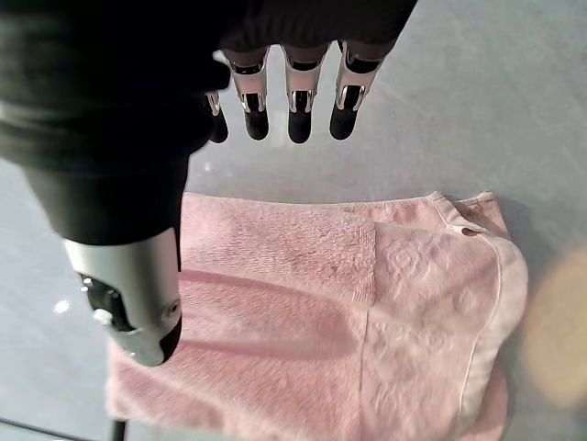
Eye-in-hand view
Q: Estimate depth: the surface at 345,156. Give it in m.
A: 0.278 metres
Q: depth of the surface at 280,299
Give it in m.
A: 0.235 metres
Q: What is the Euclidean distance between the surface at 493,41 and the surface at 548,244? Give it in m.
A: 0.188 metres
